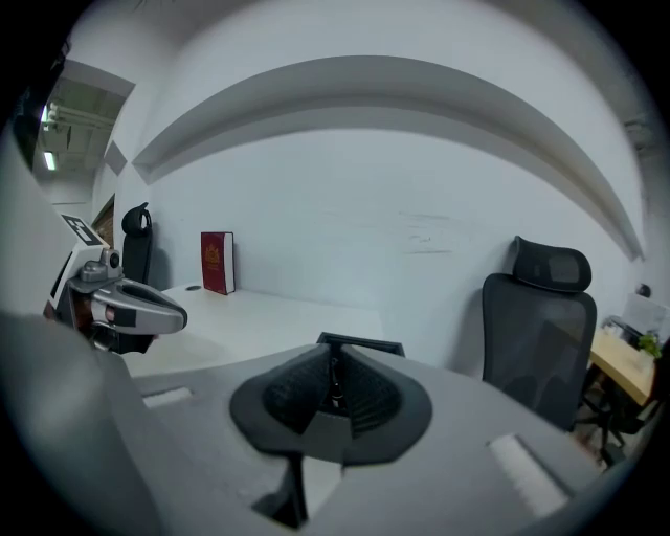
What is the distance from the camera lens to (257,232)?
0.510 metres

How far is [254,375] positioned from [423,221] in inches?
19.55

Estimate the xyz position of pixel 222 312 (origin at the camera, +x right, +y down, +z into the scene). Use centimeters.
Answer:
(-32.5, 13.3, 38.3)

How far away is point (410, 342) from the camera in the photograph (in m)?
0.482

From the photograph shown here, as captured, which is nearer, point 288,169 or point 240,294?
point 288,169

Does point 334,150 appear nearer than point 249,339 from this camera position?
No

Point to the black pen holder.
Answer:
(370, 344)

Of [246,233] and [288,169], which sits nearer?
[288,169]

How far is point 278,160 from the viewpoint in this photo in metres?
0.456

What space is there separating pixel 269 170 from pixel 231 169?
185mm

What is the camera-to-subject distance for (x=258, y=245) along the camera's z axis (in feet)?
1.696

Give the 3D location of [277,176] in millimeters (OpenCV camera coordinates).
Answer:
(-194, -297, 466)

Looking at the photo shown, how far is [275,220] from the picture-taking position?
19.33 inches

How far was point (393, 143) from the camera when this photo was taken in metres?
0.393

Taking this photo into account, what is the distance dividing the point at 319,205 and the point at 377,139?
0.898 ft

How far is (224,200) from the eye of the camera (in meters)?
0.514

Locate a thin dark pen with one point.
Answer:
(334,385)

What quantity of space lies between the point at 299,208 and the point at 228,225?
0.996ft

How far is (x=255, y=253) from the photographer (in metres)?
0.524
